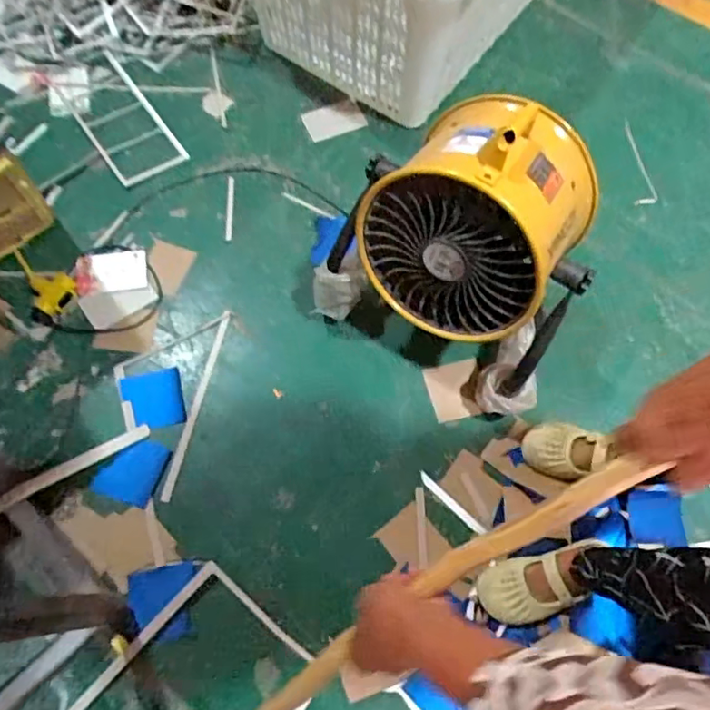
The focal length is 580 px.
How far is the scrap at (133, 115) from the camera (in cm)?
135.5
